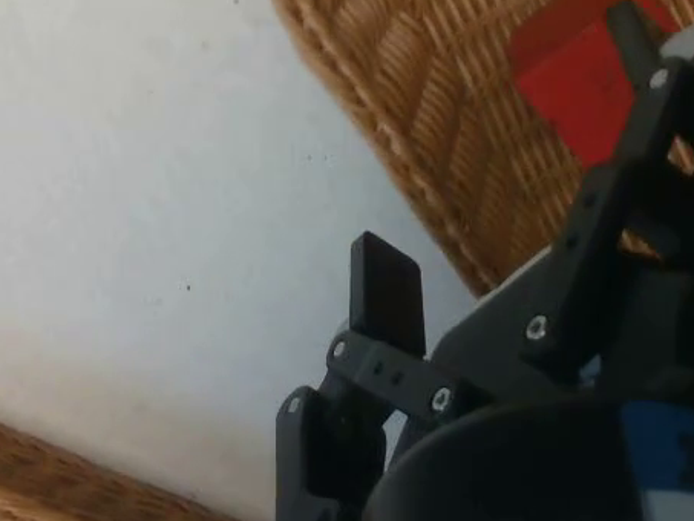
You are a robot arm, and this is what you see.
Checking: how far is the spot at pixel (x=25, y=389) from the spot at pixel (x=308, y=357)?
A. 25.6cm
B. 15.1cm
B
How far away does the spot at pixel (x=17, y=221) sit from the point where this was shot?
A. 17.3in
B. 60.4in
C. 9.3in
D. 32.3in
A
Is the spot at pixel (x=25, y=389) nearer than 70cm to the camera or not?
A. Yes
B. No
A
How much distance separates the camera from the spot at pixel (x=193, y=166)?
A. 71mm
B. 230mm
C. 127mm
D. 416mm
D
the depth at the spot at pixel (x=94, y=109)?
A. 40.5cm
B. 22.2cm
A
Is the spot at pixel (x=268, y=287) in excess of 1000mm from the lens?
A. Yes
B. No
B
